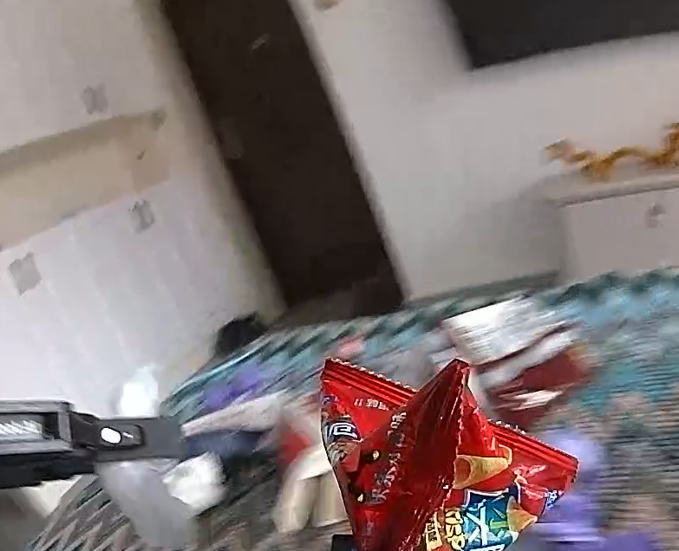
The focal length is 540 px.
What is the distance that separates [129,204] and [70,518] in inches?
85.31

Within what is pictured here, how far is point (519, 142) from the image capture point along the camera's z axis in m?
1.604

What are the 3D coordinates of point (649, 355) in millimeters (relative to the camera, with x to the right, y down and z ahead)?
(223, 47, 339)

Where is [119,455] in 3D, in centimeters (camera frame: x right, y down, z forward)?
(-9.1, 6.8, 19.6)

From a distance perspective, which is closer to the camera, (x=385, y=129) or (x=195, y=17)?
(x=385, y=129)

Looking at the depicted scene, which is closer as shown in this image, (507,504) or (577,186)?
(507,504)

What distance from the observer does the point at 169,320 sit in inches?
96.21

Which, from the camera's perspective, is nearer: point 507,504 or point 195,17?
point 507,504

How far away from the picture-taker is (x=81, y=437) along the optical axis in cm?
17.5

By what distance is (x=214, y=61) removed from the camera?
104.73 inches

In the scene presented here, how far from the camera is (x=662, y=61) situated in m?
1.329

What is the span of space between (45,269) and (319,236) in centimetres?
135.1

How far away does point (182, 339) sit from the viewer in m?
2.485

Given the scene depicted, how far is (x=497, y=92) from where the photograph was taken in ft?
5.191

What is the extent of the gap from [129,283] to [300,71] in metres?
1.266

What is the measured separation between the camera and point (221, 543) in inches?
12.39

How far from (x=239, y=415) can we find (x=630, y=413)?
0.975 ft
